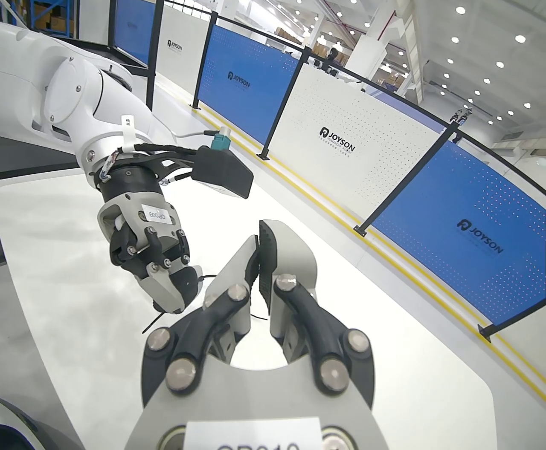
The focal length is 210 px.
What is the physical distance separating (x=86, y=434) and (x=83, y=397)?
0.115 feet

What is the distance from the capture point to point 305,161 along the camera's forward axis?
6.594 ft

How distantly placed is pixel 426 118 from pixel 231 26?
222.6 centimetres

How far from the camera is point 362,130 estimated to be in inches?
65.53

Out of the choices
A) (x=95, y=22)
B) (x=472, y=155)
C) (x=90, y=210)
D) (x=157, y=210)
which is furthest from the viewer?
(x=95, y=22)

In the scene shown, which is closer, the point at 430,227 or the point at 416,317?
the point at 416,317

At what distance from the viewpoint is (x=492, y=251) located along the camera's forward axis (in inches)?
60.96

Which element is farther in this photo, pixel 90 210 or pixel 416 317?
pixel 416 317

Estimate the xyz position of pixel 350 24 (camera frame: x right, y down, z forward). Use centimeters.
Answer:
(187.0, -451.4, 425.3)

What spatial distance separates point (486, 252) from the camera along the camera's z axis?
1.573 metres

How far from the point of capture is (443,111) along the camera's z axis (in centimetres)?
488.5

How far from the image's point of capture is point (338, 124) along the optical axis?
174.0cm

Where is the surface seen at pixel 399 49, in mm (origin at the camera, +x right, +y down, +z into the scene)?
(3031, -4047, 4349)

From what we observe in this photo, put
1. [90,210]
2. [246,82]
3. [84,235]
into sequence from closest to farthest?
[84,235]
[90,210]
[246,82]

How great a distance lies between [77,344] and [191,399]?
0.944ft

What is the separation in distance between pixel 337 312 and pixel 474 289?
7.075 feet

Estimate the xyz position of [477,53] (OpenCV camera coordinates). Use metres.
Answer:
(3.988, -3.266, 3.352)

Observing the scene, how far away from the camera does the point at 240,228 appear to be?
495 millimetres

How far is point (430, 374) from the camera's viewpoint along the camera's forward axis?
0.403 m

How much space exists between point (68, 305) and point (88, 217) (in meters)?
0.166

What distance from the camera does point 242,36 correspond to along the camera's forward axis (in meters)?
1.914

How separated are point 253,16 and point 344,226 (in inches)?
204.74

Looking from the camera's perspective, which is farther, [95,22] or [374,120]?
[95,22]
